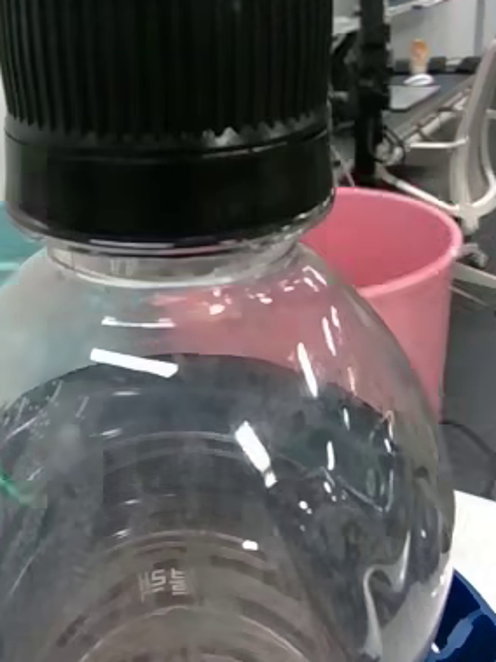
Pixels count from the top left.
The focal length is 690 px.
**If I'm looking through this camera, how far away is point <447, 289>? Answer in m.**
It's about 0.35 metres away.

**Is distance camera to point <465, 116> smaller than 1 metre?**
no

**What's the z-distance of point <488, 199> from the camera? Answer in m.**
The depth is 2.32 metres.

